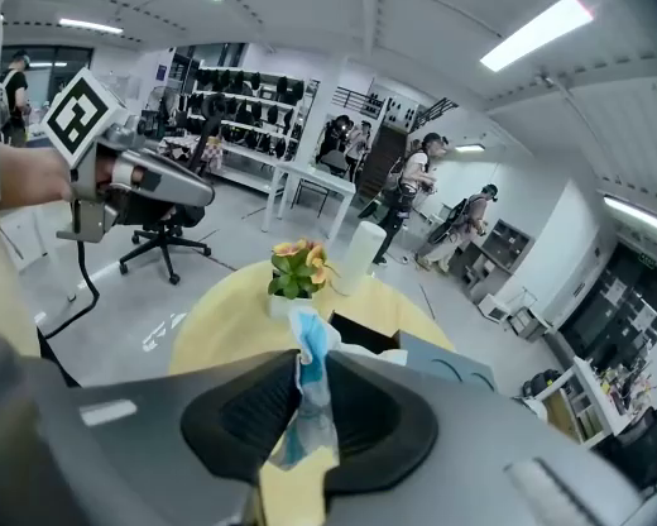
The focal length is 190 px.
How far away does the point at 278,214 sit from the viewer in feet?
8.054

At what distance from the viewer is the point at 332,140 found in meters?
3.207

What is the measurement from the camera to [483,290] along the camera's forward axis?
2.532 meters

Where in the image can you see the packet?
(313,374)

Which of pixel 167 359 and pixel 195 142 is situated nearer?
pixel 167 359

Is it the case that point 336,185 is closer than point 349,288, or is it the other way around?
point 349,288

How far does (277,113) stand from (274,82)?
0.485 metres

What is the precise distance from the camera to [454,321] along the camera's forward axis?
2004mm

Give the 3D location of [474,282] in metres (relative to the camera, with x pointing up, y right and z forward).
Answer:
(-0.327, 2.379, 2.726)

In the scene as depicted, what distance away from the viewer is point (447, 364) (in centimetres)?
28.8

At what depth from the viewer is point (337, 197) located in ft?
13.962

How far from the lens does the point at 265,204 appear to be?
272.5 centimetres

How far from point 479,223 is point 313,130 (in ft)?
9.740

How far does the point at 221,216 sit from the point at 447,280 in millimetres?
3479

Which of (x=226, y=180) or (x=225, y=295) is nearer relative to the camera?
(x=225, y=295)

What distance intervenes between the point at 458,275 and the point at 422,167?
2.414m

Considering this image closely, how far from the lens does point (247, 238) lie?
184.7 centimetres

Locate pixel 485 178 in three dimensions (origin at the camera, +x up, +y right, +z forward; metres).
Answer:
(1.797, 3.466, 3.346)
